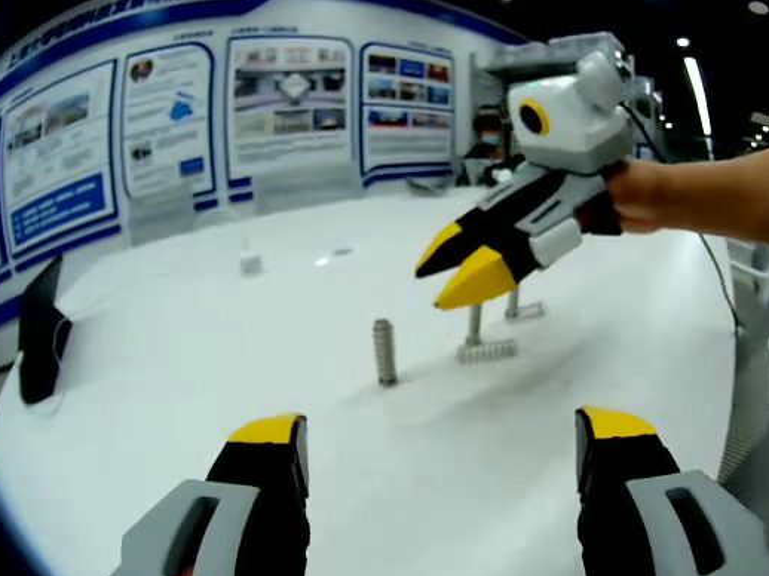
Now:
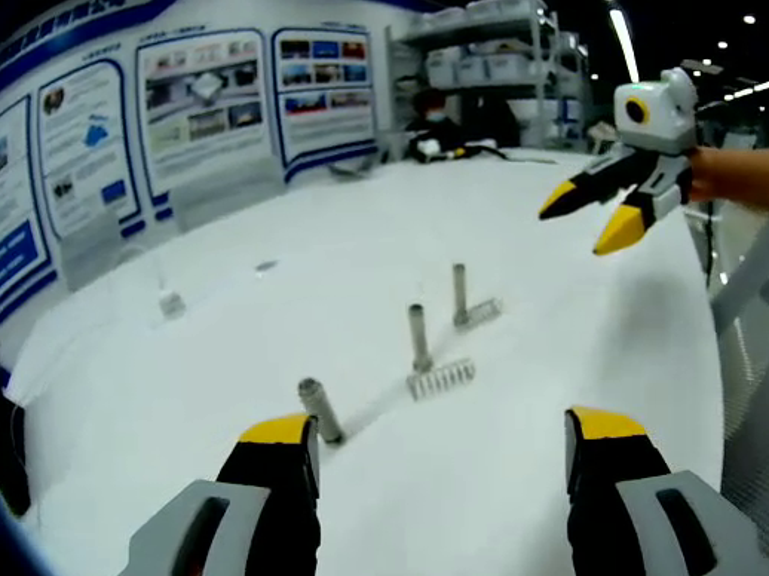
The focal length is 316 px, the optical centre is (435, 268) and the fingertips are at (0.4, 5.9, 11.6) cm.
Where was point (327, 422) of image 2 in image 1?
[387, 364]
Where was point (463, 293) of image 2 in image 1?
[517, 294]
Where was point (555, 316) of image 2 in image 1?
[592, 321]
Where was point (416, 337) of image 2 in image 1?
[471, 319]
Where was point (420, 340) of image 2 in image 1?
[475, 322]
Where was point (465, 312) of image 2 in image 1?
[516, 308]
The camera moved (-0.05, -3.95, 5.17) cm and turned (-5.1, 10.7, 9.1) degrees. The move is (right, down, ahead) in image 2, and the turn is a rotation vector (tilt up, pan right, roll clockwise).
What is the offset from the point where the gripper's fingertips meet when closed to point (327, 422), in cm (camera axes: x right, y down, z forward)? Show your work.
In image 1: (387, 364)
Lens distortion: too large to triangulate
Depth by eye ≈ 17.2 cm
Right of the camera ≈ -6.7 cm
Down from the camera ≈ 9.6 cm
From the fingertips = (right, down, depth) − fingertips = (-6.7, 9.6, 17.2) − (0.4, 5.9, 11.6) = (-7.1, 3.7, 5.6) cm
Is that point where the fingertips would close? no
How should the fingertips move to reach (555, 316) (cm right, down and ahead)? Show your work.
In image 1: (592, 321)
Lens distortion: large, but it mostly cancels out here
Corrected for the turn = (592, 321) rotated by (5.1, -10.7, -9.1) degrees = (527, 271)
Shift in y = 271 − 316 = -45 px
Pixels from centre = 271 − 268 = 3 px
Depth = (focal length × move down − pixels from centre × move ahead) / shift = (316 × (-3.95) − 3 × 5.17) / (-45) = (-1248.2 − 15.51) / (-45) = -1263.71 / (-45) = 28.1 cm
Right of the camera ≈ 11.5 cm
Down from the camera ≈ 4.6 cm
From the fingertips = (right, down, depth) − fingertips = (11.5, 4.6, 28.1) − (0.4, 5.9, 11.6) = (11.1, -1.3, 16.5) cm
Is that point where the fingertips would close? no
